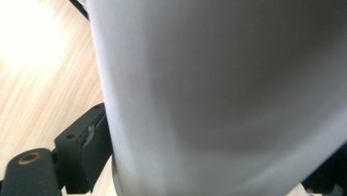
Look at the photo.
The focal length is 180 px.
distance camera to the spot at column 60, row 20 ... 24.5 centimeters
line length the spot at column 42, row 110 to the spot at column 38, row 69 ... 5.6 centimeters
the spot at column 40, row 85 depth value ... 22.3 centimeters
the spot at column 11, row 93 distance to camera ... 22.2 centimeters
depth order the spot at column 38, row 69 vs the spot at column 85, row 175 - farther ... The spot at column 38, row 69
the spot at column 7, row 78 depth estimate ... 22.7 centimeters
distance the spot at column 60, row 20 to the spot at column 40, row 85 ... 9.5 centimeters
